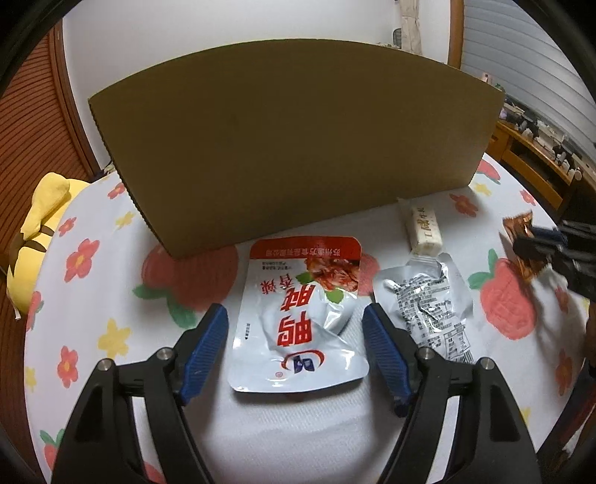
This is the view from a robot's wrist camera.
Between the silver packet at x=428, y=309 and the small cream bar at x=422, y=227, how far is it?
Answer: 6.5 centimetres.
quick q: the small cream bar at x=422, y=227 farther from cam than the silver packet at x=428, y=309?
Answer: Yep.
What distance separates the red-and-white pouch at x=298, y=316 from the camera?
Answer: 10.3 centimetres.
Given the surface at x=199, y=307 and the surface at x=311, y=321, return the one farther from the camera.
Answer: The surface at x=199, y=307.
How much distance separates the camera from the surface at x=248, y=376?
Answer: 8.7 centimetres.
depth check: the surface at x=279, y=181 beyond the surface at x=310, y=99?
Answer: Yep.
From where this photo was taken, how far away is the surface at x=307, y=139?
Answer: 10.8 centimetres.
